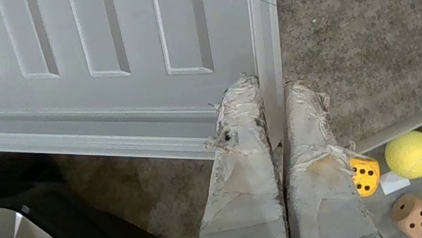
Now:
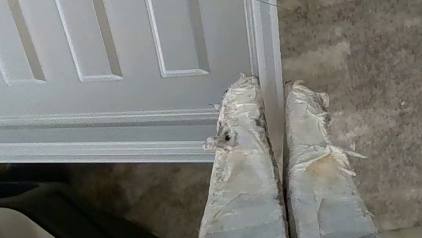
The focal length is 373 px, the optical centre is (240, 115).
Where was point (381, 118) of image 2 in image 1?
[297, 40]
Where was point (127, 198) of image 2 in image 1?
[77, 185]
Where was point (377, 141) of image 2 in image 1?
[300, 65]
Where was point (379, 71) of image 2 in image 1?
out of view
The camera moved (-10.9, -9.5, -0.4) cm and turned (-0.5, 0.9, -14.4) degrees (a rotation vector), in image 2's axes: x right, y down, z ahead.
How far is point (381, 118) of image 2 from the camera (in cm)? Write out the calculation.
In image 1: (297, 40)
Lens distortion: small
Corrected for the turn = (297, 40) rotated by (0.5, -0.9, 14.4) degrees = (308, 53)
Disparity in x = 308 - 381 = -73 px
Pixels from centre = 308 - 240 = 68 px
Depth = (focal length · move right - pixels from centre · move ahead) / disparity = (373 · (-10.9) - 68 · (-0.4)) / (-73) = (-4065.7 - (-27.2)) / (-73) = -4038.5 / (-73) = 55.3 cm
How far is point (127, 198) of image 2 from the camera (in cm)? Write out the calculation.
In image 1: (77, 185)
Lens distortion: small
Corrected for the turn = (77, 185) rotated by (0.5, -0.9, 14.4) degrees = (58, 138)
Disparity in x = 58 - 127 = -69 px
Pixels from centre = 58 - 240 = -182 px
Depth = (focal length · move right - pixels from centre · move ahead) / disparity = (373 · (-10.9) - (-182) · (-0.4)) / (-69) = (-4065.7 - 72.8) / (-69) = -4138.5 / (-69) = 60.0 cm
